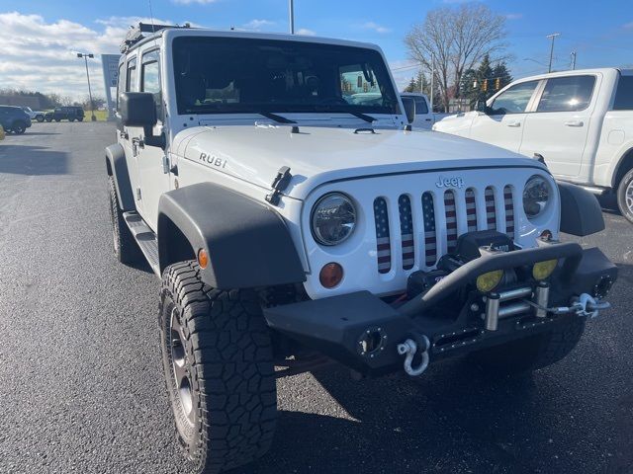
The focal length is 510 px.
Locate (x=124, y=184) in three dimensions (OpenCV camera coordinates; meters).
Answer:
(-1.93, -0.53, 5.11)

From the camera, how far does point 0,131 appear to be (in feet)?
86.1

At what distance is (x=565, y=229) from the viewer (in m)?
2.94

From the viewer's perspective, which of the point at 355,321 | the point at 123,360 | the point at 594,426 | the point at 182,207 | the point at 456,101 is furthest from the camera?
the point at 456,101

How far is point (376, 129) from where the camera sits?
3.51 metres

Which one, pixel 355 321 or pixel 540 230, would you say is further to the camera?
pixel 540 230

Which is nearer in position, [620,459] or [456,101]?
[620,459]

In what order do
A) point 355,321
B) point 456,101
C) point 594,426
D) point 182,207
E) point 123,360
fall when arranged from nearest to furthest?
1. point 355,321
2. point 182,207
3. point 594,426
4. point 123,360
5. point 456,101

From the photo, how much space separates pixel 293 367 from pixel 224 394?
1.41ft

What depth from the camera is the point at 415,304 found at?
2.04 meters

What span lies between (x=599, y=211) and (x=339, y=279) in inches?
69.3

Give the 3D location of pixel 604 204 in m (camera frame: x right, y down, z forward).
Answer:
(4.58, -0.51, 8.09)

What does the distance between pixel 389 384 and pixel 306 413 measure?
1.94ft

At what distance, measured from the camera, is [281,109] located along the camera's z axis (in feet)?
12.3

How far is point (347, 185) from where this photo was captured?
217cm

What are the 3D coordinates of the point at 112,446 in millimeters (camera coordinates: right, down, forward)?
(-1048, 1078, 2613)

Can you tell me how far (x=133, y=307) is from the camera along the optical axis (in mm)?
4332

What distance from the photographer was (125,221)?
16.8 ft

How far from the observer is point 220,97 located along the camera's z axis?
11.8ft

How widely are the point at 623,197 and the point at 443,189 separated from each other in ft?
18.7

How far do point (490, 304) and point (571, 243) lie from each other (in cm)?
45

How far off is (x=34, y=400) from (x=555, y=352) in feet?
10.2
